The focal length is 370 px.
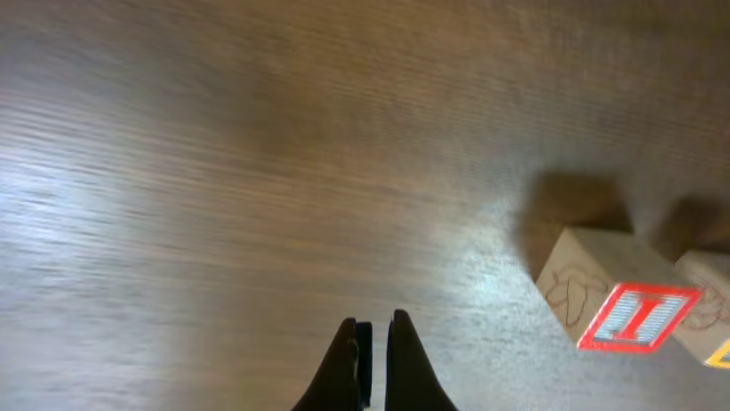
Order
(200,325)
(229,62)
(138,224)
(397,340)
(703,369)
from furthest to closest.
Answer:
(703,369), (200,325), (138,224), (229,62), (397,340)

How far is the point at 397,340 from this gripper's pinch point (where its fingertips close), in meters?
0.019

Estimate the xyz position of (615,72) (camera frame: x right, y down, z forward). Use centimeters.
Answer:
(7.3, -3.9, 10.8)

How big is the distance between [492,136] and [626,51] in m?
0.043

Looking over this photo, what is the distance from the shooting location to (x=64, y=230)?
123 millimetres

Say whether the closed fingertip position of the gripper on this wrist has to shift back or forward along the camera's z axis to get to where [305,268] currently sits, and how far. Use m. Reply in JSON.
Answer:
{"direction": "forward", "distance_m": 0.041}

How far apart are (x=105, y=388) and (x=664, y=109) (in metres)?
0.243

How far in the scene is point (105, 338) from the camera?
149mm

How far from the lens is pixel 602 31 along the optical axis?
0.102 metres

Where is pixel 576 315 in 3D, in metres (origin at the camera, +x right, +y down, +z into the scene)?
(0.070, 0.037, 0.123)

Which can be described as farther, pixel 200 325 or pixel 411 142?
pixel 200 325

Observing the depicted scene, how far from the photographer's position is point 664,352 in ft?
0.573

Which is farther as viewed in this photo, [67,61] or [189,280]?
[189,280]

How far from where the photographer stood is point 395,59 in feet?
0.336

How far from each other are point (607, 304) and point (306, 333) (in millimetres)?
109

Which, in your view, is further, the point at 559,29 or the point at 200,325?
the point at 200,325

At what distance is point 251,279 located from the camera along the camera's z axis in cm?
13.8

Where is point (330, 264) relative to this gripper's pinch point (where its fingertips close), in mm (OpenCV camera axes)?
(-12, -12, 41)

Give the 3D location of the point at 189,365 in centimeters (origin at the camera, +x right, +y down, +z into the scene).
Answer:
(-7.7, 6.9, 16.0)

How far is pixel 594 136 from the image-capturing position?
0.117m

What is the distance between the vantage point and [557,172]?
0.123m

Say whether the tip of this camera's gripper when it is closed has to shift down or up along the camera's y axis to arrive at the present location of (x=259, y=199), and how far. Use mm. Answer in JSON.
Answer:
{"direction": "up", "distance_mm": 36}

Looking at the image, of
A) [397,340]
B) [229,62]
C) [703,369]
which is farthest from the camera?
[703,369]

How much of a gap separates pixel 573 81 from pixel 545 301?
90mm

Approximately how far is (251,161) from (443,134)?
0.060 metres

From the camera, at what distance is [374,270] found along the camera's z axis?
0.456ft

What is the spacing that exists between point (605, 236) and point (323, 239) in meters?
0.101
